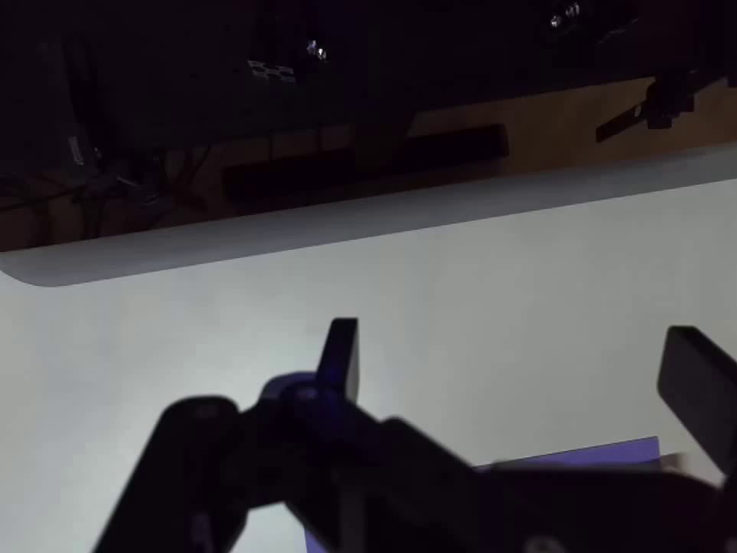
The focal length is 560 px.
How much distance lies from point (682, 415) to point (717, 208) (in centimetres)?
44.7

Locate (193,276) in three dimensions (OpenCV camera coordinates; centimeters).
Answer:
(-14.6, 0.0, 48.6)

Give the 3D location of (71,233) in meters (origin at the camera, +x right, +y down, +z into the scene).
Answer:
(-0.612, -0.088, 1.215)

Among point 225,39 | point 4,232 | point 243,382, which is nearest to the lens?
point 243,382

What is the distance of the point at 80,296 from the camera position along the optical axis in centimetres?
48.3

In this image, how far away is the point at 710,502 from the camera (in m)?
0.08

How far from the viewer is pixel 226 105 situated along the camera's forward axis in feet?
1.72

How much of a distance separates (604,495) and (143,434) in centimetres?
47.0

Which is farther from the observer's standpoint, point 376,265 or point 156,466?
point 376,265

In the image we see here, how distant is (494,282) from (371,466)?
1.393 feet

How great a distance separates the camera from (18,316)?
0.48 meters

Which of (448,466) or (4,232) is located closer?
(448,466)

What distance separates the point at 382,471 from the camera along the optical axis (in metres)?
0.09

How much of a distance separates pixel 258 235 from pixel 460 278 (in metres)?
0.18

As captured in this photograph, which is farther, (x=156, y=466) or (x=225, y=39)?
(x=225, y=39)

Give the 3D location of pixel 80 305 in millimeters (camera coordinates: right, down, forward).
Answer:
(-237, 24, 483)

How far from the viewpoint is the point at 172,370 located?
19.19 inches

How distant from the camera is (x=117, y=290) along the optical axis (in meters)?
0.48

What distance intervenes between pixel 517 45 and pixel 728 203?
24.8 cm

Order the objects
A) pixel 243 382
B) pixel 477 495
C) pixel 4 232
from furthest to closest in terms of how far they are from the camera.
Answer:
pixel 4 232 → pixel 243 382 → pixel 477 495

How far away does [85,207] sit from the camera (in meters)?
1.21

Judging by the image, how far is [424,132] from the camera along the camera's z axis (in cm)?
124.9
